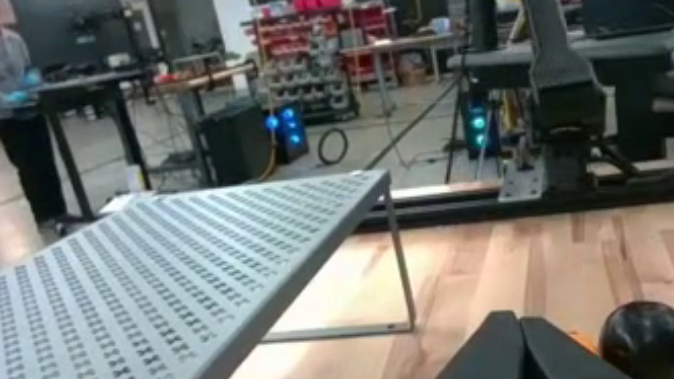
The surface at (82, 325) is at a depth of 13.2 in.
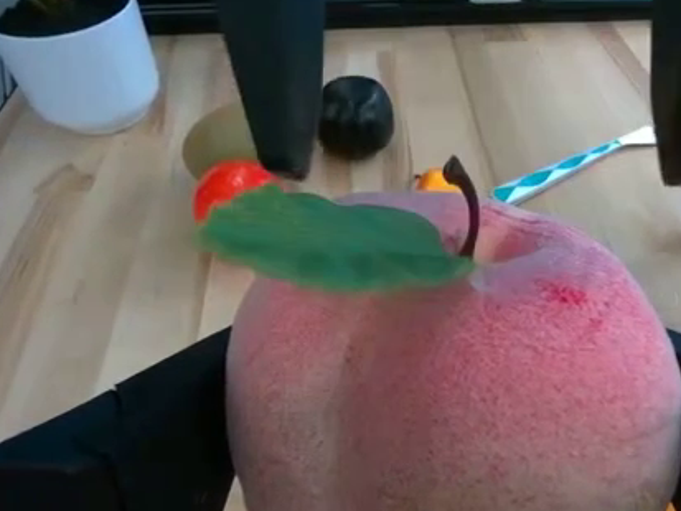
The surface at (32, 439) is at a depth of 2.6 in.
